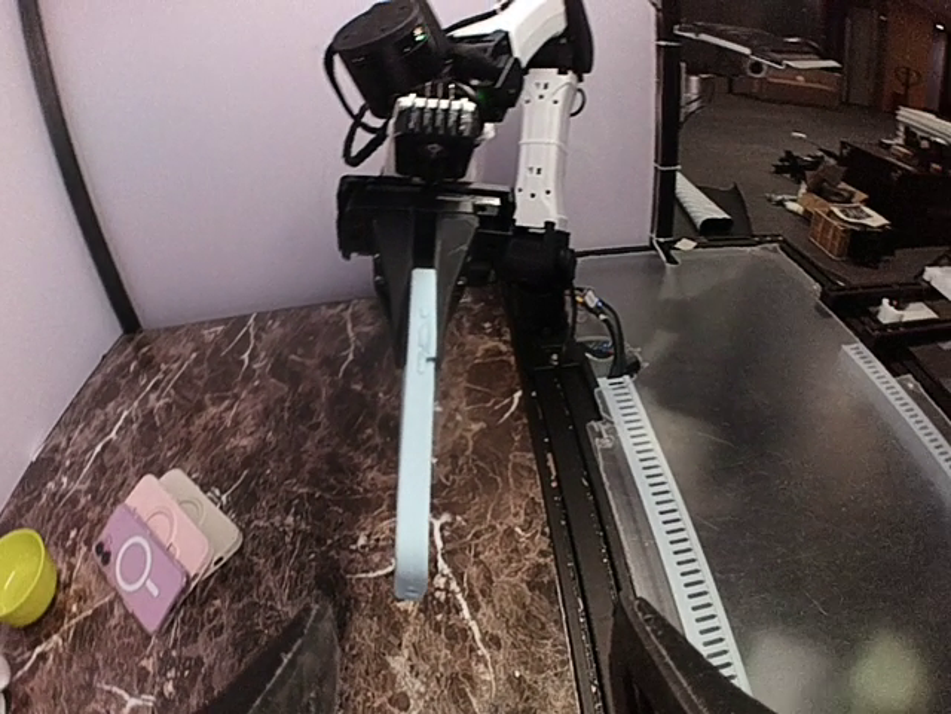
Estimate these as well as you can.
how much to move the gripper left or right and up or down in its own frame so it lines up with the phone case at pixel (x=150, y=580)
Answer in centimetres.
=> It's 29.0 centimetres to the left and 25.1 centimetres down in the gripper's frame.
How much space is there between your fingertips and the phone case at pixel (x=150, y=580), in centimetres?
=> 43.1 centimetres from the fingertips.
